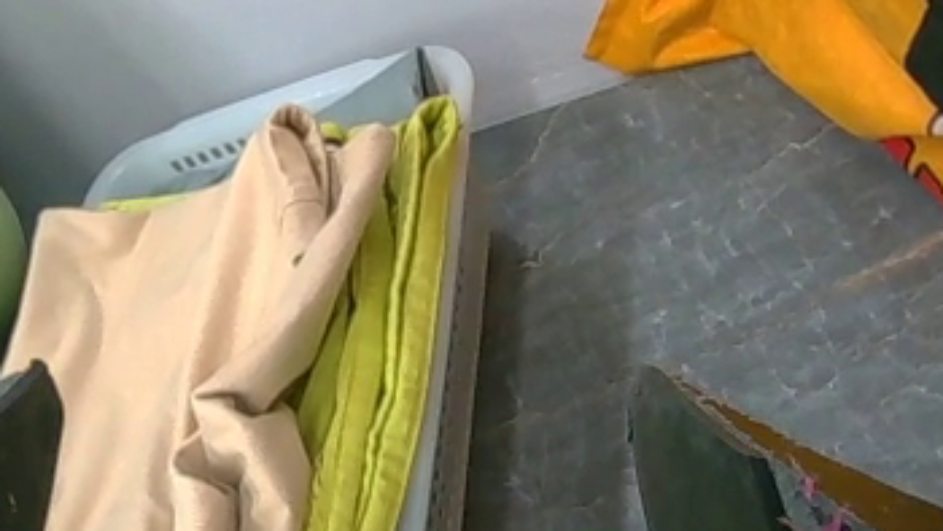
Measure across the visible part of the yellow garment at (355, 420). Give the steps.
True size ≈ 4.8 cm
Edges: (301, 407), (419, 436)
Size in the image = √((419 - 301)² + (436 - 407)²) = 122 px
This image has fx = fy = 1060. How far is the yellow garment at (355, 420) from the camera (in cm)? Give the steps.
Distance from the camera = focal length × true size / size in the image = 1060 × 4.8 / 122 = 41.7 cm
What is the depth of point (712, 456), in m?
0.12
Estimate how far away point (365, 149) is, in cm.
44.4
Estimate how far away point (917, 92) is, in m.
0.38
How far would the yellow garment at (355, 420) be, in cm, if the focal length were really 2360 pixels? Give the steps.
Distance from the camera = focal length × true size / size in the image = 2360 × 4.8 / 122 = 92.9 cm
